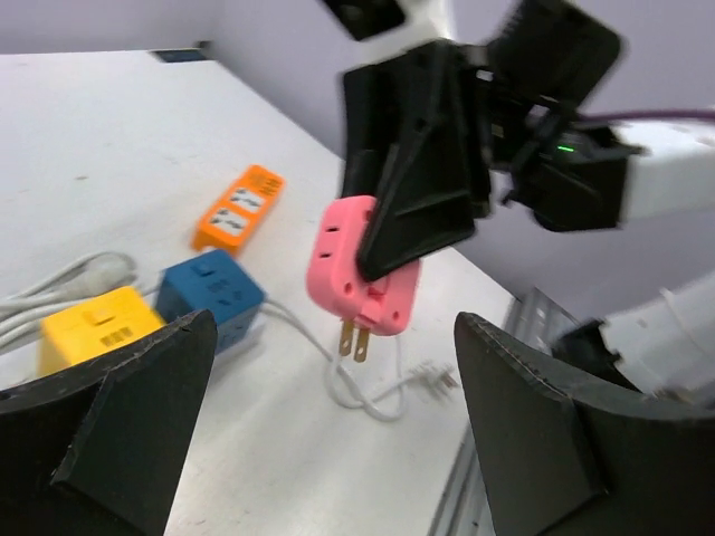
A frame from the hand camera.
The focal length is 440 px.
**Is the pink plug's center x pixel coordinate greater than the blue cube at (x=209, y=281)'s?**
yes

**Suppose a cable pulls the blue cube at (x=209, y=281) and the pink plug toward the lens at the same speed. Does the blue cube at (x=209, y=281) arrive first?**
no

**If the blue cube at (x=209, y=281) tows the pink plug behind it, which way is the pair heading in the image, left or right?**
left

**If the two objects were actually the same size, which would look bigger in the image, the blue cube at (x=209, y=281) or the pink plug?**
the pink plug

